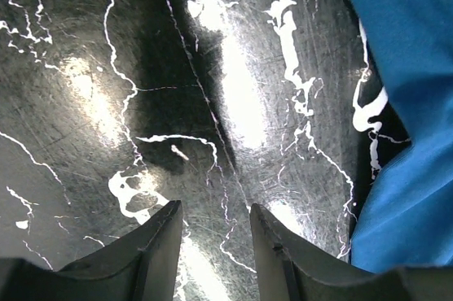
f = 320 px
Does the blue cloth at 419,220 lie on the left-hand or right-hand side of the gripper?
Horizontally, the blue cloth at 419,220 is offset from the gripper to the right.
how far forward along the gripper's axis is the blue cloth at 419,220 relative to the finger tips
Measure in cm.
Measured along the approach axis, the fingertips are short of the blue cloth at 419,220 by 1.6 cm.
